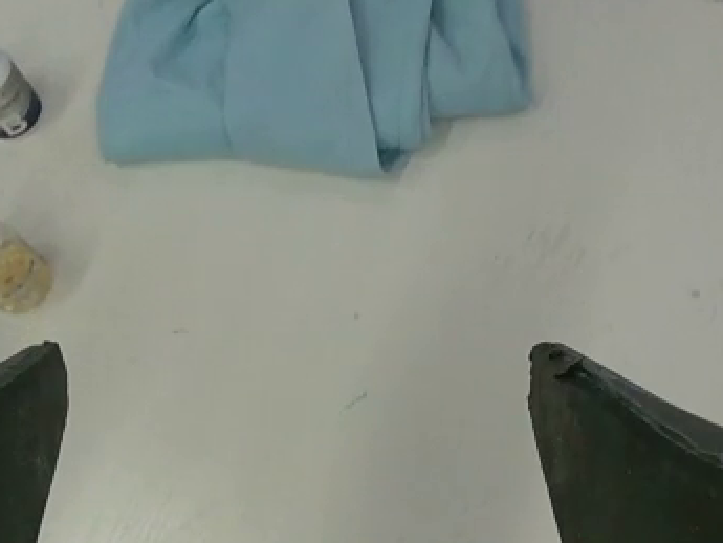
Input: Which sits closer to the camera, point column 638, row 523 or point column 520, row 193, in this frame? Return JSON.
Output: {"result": "point column 638, row 523"}
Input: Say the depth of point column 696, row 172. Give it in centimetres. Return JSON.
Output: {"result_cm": 59}
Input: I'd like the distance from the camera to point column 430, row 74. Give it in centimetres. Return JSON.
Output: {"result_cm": 60}
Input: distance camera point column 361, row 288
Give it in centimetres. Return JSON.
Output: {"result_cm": 58}
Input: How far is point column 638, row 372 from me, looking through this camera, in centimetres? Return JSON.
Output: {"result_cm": 54}
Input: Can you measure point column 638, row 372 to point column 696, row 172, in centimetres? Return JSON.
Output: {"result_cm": 15}
